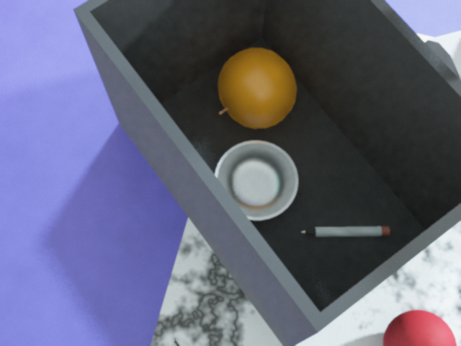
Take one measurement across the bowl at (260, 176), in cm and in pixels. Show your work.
Physical span: about 8.4 cm
Endpoints: (236, 145), (285, 208)
Apparent span = sqrt((285 - 236)^2 + (208 - 145)^2) = 80 px
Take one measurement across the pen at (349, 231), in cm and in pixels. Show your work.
Physical span: about 9.0 cm
Endpoints: (302, 232), (390, 231)
Apparent span = sqrt((390 - 302)^2 + (232 - 231)^2) = 88 px
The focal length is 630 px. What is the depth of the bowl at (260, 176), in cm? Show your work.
Depth = focal length * physical span / apparent span = 630 * 8.4 / 80 = 66.2 cm
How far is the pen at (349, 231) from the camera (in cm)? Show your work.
Depth = focal length * physical span / apparent span = 630 * 9.0 / 88 = 64.4 cm
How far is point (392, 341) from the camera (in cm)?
56.9
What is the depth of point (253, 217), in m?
0.630
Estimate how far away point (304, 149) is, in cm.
67.8
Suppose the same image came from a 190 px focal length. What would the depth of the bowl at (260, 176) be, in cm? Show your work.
Depth = focal length * physical span / apparent span = 190 * 8.4 / 80 = 19.9 cm
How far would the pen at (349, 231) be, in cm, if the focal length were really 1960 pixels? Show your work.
Depth = focal length * physical span / apparent span = 1960 * 9.0 / 88 = 200.5 cm
